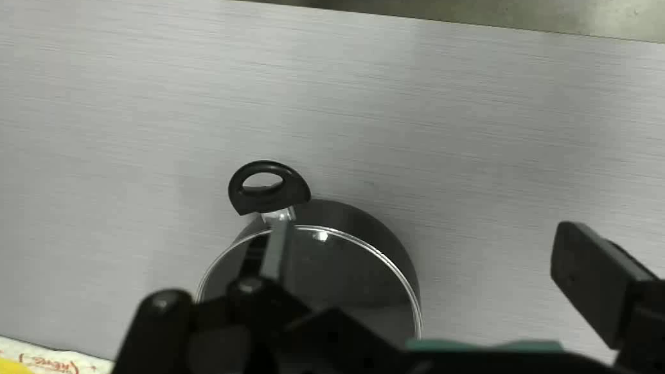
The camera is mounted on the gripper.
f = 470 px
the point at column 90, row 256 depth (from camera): 0.664 m.
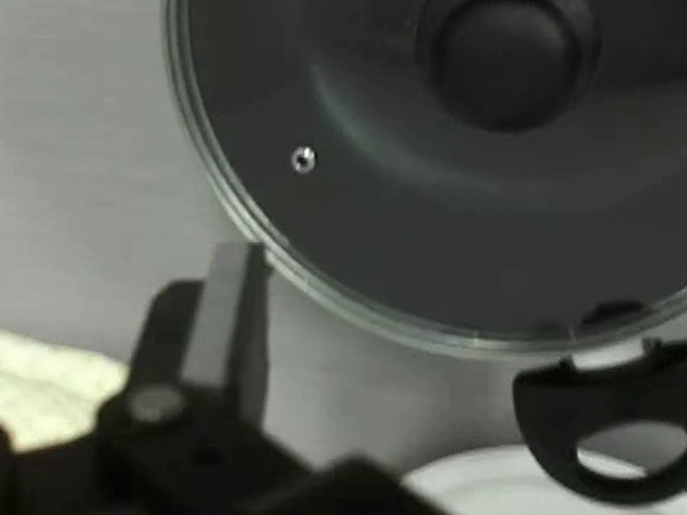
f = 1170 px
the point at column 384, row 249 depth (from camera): 0.477 m.
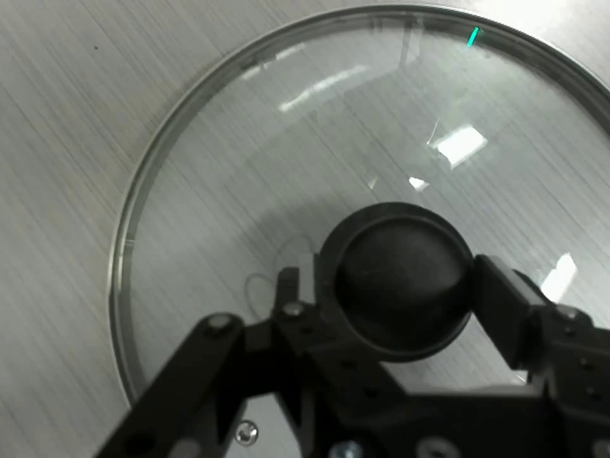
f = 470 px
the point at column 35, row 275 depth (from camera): 0.222 m.
